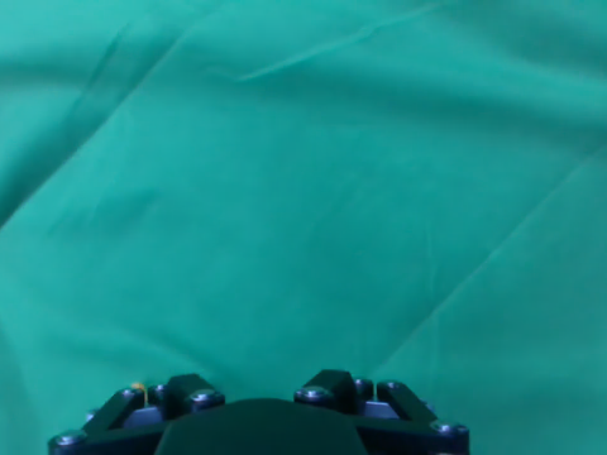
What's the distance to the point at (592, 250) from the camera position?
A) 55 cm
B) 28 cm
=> B) 28 cm
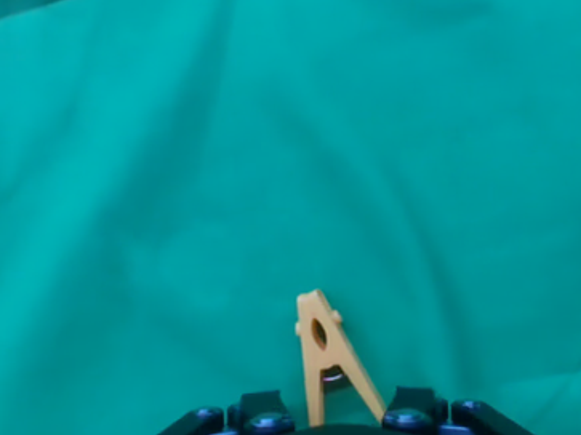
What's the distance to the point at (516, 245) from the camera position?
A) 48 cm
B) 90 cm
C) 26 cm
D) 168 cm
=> C) 26 cm
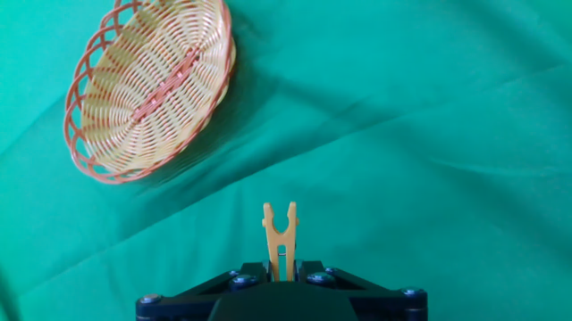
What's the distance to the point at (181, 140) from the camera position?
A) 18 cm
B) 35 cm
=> B) 35 cm
